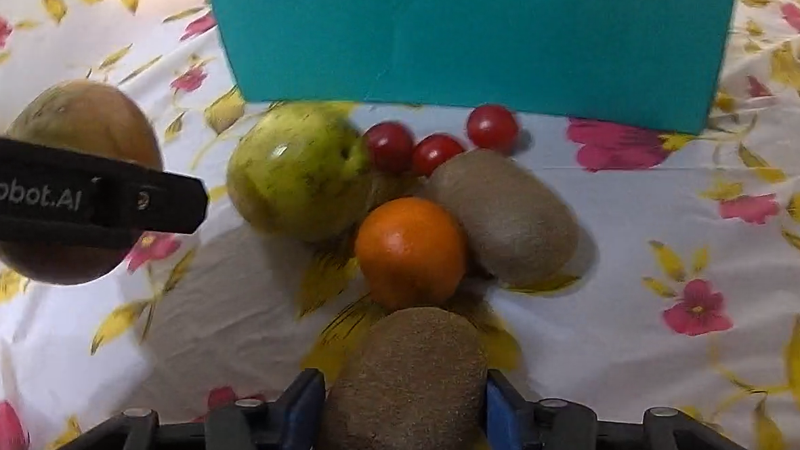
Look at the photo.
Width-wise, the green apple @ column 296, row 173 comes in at 5.8cm.
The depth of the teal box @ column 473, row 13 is 22.7cm.
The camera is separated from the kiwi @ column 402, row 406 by 10.9cm.
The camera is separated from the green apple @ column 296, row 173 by 18.1cm.
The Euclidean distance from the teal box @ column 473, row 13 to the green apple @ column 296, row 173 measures 12.5cm.
